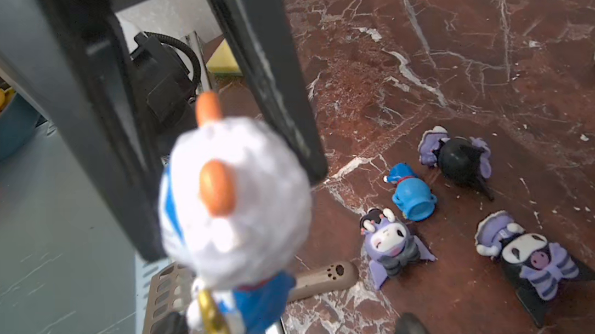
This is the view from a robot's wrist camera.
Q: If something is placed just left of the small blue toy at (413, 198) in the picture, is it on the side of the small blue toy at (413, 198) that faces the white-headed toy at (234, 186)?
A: yes
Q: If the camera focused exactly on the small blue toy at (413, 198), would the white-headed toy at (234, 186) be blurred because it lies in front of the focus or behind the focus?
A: in front of the focus
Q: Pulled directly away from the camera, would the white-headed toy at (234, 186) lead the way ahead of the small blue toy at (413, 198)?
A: no
